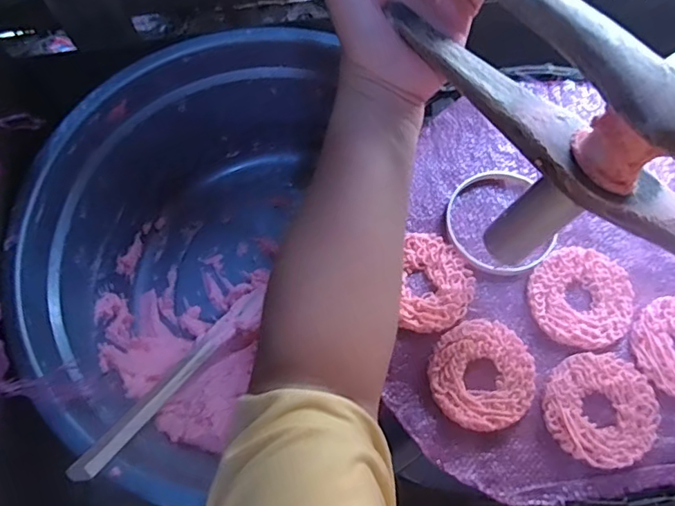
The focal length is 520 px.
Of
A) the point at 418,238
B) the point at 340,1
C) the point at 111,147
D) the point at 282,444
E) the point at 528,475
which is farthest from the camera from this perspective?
the point at 111,147

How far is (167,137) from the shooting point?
56.0 cm

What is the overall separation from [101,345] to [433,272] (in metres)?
0.316

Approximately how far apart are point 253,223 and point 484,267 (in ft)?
0.992

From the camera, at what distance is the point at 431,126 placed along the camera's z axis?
45.1cm

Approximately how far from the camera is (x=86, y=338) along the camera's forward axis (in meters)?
0.483

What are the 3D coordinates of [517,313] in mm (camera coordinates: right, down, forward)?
(141, 47, 405)

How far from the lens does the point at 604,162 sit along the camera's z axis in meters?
0.284

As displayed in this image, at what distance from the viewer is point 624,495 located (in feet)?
1.170

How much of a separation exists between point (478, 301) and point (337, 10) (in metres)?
0.236

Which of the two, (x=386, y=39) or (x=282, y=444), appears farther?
(x=386, y=39)

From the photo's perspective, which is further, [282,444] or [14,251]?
[14,251]

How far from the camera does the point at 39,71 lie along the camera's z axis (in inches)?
19.50

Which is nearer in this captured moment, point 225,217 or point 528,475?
point 528,475

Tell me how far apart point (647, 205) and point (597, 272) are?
12.1 centimetres

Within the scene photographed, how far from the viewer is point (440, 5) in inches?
12.07

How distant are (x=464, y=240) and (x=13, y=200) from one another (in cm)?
37.5

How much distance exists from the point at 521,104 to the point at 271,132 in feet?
1.186

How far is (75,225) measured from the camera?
50.0cm

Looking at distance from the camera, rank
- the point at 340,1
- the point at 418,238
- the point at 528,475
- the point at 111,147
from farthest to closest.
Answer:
the point at 111,147, the point at 418,238, the point at 528,475, the point at 340,1

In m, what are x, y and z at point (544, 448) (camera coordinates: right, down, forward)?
(0.148, 0.140, 0.370)

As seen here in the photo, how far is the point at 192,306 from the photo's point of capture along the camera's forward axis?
0.593 m

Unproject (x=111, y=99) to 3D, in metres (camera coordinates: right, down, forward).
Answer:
(-0.204, -0.139, 0.481)
